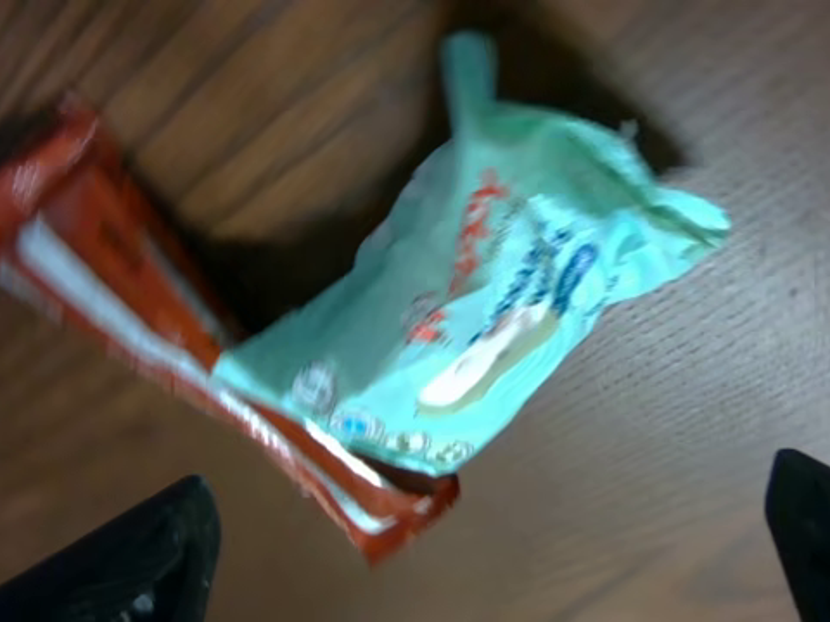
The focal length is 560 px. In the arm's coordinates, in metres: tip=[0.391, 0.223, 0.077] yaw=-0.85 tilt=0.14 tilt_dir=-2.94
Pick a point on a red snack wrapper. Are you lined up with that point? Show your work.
Red snack wrapper: at (54, 223)
Going straight down, the gripper lands at: (491, 360)
Gap right in the image ≈ -0.114 m
Gap up in the image ≈ 0.022 m
Image right, in the arm's axes = (cos(yaw), sin(yaw)) = (cos(-0.85), sin(-0.85)) = (0.660, -0.751)
Image up, in the arm's axes = (-sin(yaw), cos(yaw)) = (0.751, 0.660)
Move = gap right × image right + gap up × image up = -0.114 × (0.660, -0.751) + 0.022 × (0.751, 0.660) = (-0.059, 0.100) m
Goal = tip + move = (0.391, 0.223) + (-0.059, 0.100) = (0.332, 0.323) m
Length of the move = √((-0.059)² + 0.100²) = 0.116 m
Lined up (within 0.02 m)? 0.116 ≥ 0.02, so no
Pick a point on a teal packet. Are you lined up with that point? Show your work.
Teal packet: at (535, 232)
Going straight down, the gripper lands at: (491, 360)
Gap right in the image ≈ 0.009 m
Gap up in the image ≈ 0.032 m
Image right, in the arm's axes = (cos(yaw), sin(yaw)) = (cos(-0.85), sin(-0.85)) = (0.660, -0.751)
Image up, in the arm's axes = (-sin(yaw), cos(yaw)) = (0.751, 0.660)
Move = gap right × image right + gap up × image up = 0.009 × (0.660, -0.751) + 0.032 × (0.751, 0.660) = (0.030, 0.014) m
Goal = tip + move = (0.391, 0.223) + (0.030, 0.014) = (0.421, 0.237) m
Length of the move = √(0.030² + 0.014²) = 0.033 m
Lined up (within 0.02 m)? 0.033 ≥ 0.02, so no
